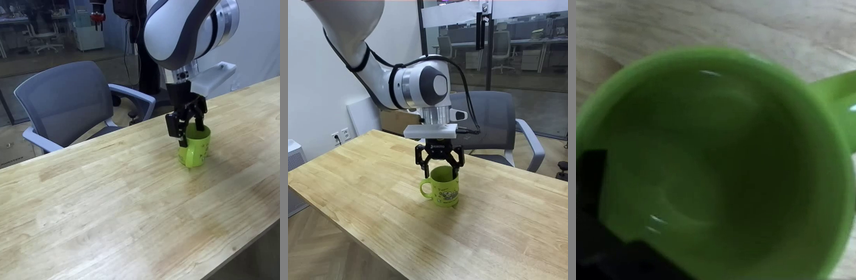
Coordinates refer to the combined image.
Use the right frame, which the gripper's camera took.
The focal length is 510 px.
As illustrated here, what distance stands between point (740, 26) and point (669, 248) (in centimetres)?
10.4

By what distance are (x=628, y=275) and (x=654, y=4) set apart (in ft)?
0.54

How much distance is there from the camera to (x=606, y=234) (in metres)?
0.11

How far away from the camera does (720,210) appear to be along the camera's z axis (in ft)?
0.71

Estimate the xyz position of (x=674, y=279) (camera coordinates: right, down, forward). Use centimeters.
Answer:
(-0.8, 2.4, 9.1)

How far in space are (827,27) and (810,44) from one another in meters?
0.01

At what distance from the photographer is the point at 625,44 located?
23.2 centimetres

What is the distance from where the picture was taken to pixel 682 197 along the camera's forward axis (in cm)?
21.8

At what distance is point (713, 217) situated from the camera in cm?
21.8

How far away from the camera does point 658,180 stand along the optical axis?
21.5cm

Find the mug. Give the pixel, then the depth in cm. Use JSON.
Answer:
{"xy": [708, 151], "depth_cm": 21.7}

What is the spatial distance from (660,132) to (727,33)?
0.06m

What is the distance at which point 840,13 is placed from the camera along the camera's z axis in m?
0.24

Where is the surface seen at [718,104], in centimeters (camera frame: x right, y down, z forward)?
(0.1, -1.5, 21.3)

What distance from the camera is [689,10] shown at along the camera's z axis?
23.2cm
